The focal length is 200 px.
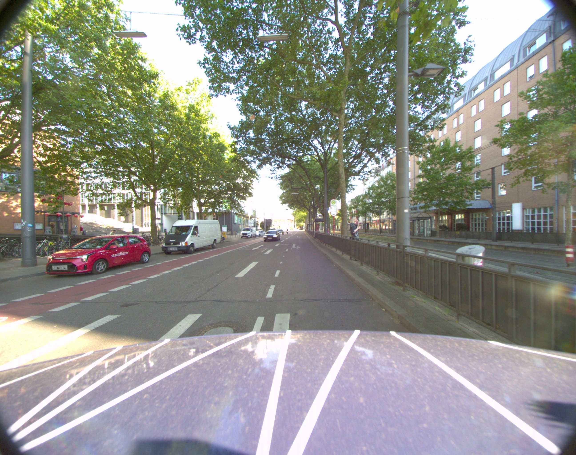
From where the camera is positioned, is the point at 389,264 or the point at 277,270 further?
the point at 277,270

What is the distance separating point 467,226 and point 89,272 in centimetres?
4659

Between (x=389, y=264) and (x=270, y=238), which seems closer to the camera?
(x=389, y=264)

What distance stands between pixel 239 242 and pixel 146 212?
53.1 m

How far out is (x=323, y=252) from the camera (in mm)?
11893

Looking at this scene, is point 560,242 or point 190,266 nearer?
point 190,266

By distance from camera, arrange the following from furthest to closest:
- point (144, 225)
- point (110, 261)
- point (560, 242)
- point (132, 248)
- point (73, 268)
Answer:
point (144, 225), point (560, 242), point (132, 248), point (110, 261), point (73, 268)

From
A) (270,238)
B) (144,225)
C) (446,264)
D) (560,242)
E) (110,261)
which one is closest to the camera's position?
(446,264)

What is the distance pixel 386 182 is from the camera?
124ft

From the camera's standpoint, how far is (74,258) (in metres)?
7.25

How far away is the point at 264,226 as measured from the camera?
237 feet

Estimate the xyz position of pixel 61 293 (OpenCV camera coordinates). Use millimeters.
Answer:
(-6595, 1853, 5872)

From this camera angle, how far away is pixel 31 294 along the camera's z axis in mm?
5884

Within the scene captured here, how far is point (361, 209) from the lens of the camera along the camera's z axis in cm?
4655

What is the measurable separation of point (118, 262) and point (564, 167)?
25334mm

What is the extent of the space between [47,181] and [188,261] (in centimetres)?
939

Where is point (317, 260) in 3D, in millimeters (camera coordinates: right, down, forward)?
(1405, 1550, 10147)

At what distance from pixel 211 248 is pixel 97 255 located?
11.1m

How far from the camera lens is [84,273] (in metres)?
7.17

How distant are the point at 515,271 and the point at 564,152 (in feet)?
38.6

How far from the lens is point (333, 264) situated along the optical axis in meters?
8.62

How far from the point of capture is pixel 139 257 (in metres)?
9.76

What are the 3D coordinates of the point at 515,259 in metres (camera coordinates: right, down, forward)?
(11.36, 1.50, 10.17)
